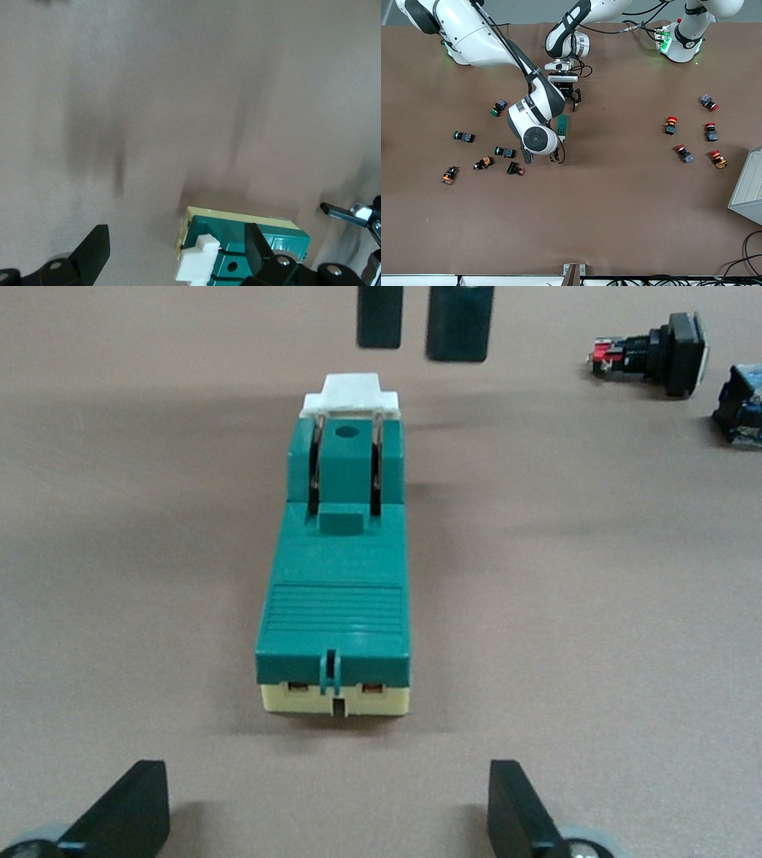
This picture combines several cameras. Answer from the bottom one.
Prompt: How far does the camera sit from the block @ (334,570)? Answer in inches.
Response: about 6.8 inches

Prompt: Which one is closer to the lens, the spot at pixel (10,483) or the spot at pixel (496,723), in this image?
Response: the spot at pixel (496,723)

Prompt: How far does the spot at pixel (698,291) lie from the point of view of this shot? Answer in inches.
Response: about 19.3 inches

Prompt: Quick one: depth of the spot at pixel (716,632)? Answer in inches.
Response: about 7.8 inches

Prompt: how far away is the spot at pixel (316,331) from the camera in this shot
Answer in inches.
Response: about 16.1 inches

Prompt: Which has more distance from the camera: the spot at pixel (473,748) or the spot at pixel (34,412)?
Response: the spot at pixel (34,412)

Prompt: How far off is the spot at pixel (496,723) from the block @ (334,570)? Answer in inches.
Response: about 2.7 inches

